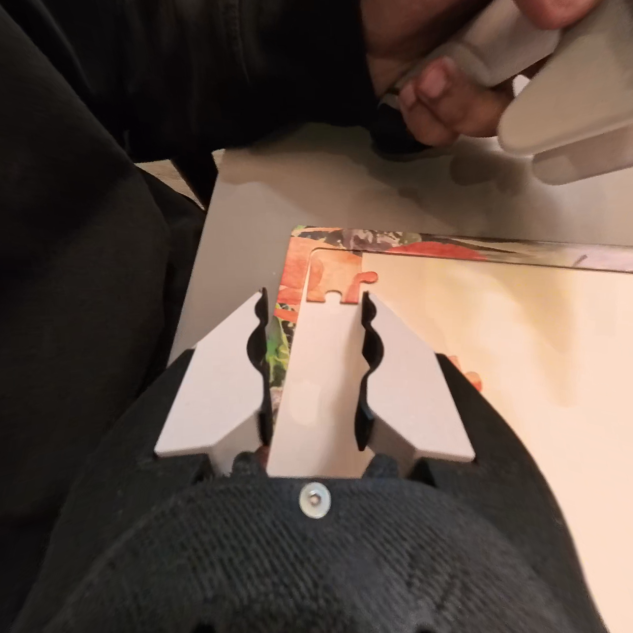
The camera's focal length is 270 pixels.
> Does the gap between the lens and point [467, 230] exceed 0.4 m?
No
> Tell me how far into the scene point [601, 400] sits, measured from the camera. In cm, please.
The camera is 12.5 cm from point [601, 400].
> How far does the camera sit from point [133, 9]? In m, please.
That's 0.182 m.
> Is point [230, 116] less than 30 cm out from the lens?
Yes
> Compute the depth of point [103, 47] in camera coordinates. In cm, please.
Estimated at 18.3 cm.
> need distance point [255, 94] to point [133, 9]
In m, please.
roughly 0.109 m
